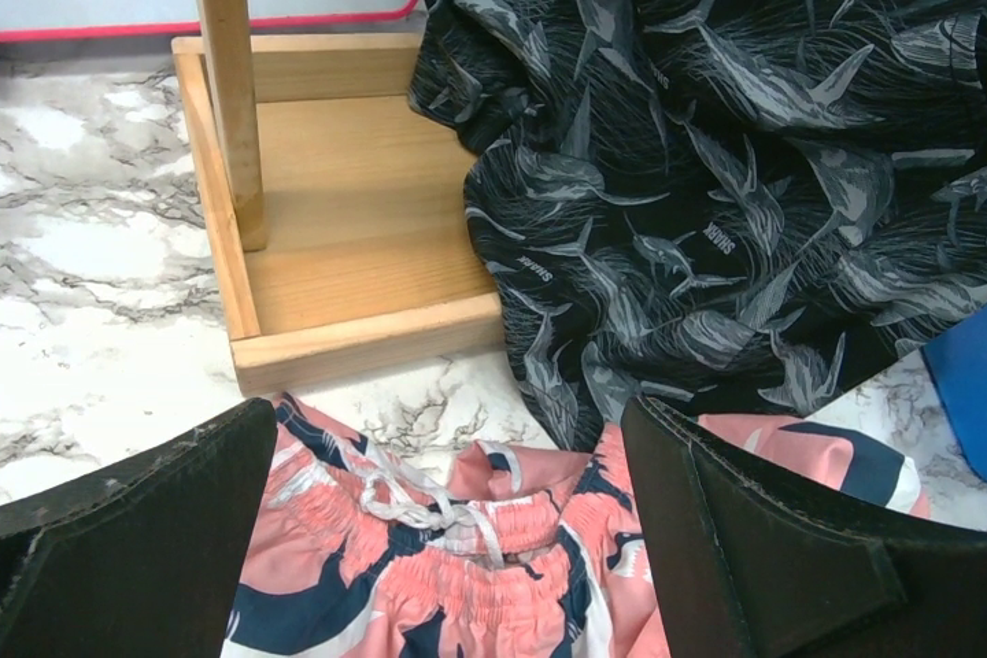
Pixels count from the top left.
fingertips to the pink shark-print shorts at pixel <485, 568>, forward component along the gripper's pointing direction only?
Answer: 20 millimeters forward.
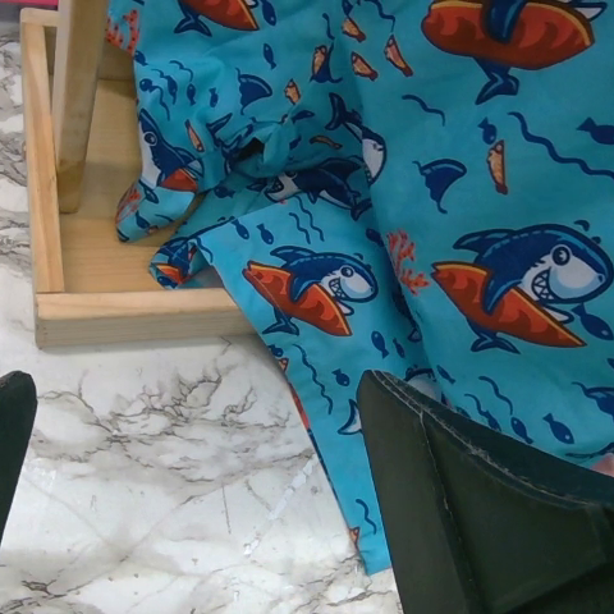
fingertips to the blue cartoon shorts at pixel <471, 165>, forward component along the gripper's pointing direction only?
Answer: 154 millimeters forward.
